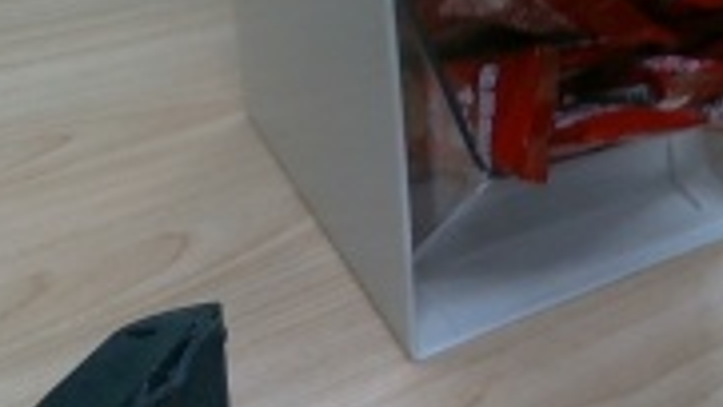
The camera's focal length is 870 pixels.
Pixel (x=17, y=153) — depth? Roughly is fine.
Approximately 30 cm.

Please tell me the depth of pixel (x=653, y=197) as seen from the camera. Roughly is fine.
Approximately 29 cm.

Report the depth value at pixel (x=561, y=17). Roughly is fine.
Approximately 17 cm.

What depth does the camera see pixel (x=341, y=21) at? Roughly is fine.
Approximately 22 cm.

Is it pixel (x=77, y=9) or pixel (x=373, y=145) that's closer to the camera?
Pixel (x=373, y=145).

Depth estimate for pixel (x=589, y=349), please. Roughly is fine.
Approximately 25 cm.

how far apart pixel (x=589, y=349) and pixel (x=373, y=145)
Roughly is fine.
Approximately 9 cm.

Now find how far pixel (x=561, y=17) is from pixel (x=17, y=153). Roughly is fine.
Approximately 20 cm.

